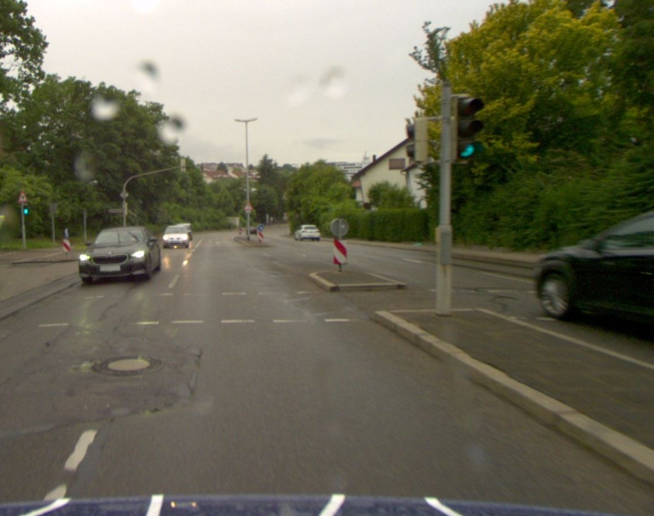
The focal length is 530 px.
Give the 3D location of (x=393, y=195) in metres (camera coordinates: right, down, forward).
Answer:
(4.63, -5.10, 46.42)

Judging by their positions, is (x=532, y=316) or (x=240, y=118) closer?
(x=532, y=316)

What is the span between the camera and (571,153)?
1035 inches

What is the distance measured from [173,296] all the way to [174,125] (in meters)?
57.2

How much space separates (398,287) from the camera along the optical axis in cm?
1184

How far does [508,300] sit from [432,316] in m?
2.72

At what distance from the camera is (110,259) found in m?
12.8

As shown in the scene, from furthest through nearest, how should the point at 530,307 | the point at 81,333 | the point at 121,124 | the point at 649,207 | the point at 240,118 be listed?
1. the point at 121,124
2. the point at 240,118
3. the point at 649,207
4. the point at 530,307
5. the point at 81,333

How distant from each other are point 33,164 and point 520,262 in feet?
138

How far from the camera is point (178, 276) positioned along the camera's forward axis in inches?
596

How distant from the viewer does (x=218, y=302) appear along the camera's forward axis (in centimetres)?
1053

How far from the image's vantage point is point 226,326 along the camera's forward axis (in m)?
8.13

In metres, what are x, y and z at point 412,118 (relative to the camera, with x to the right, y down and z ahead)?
(3.77, -6.91, 28.75)

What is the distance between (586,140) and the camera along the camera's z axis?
25.7 m

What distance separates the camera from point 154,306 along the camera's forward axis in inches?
393

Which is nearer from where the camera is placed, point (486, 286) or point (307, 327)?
point (307, 327)

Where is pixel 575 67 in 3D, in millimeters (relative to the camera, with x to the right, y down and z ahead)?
(9284, -7709, 25241)

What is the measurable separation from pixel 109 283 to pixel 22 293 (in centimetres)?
255

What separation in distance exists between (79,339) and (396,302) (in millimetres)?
5725

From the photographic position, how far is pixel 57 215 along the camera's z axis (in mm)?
42209

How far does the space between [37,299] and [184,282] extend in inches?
151

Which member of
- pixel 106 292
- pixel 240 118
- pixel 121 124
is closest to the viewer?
pixel 106 292

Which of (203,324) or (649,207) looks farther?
(649,207)
